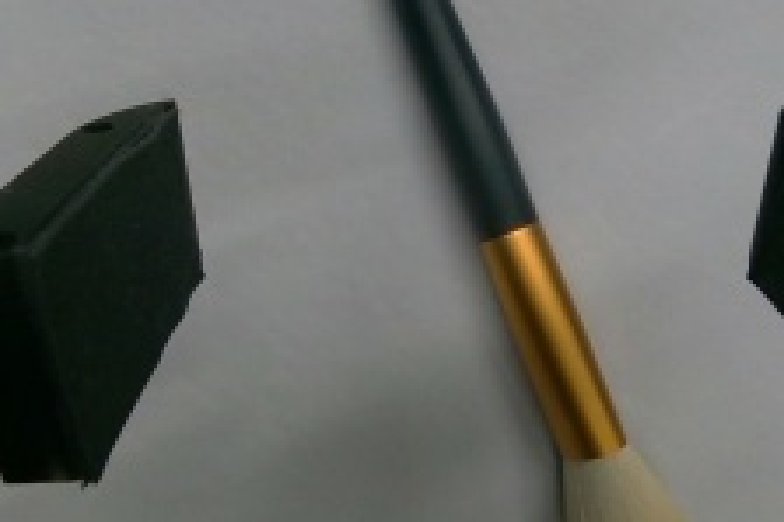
**Question:** Which side edge of the image, right or left, would the gold ferrule reach first if pushed sideways along the shortest route out?
**Answer:** Right

**Question:** Which way should the gold ferrule slide to reach the farther side edge of the photo, right or left?
**Answer:** Left

